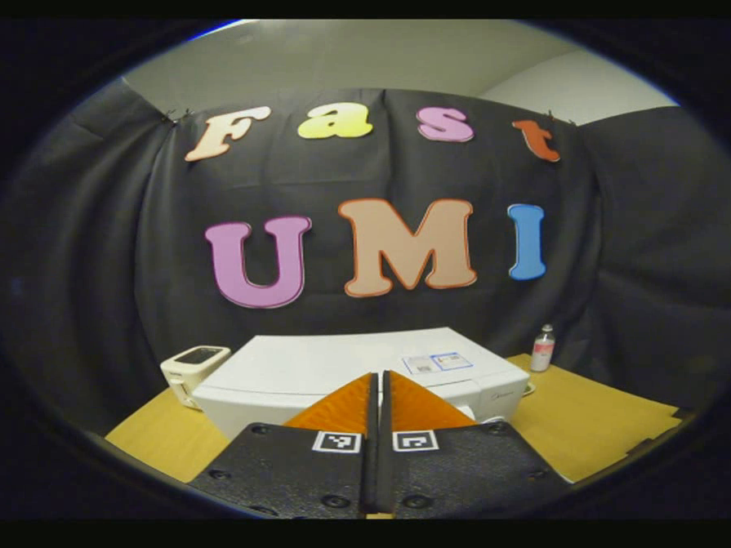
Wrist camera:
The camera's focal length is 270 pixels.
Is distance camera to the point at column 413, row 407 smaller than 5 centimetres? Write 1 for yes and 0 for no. 0
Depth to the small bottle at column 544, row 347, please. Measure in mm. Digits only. 503
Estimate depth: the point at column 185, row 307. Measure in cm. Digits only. 63.2
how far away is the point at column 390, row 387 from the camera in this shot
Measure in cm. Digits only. 11.6
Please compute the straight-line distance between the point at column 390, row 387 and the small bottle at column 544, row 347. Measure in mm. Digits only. 589
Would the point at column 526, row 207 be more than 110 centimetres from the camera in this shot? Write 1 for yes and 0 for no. 0
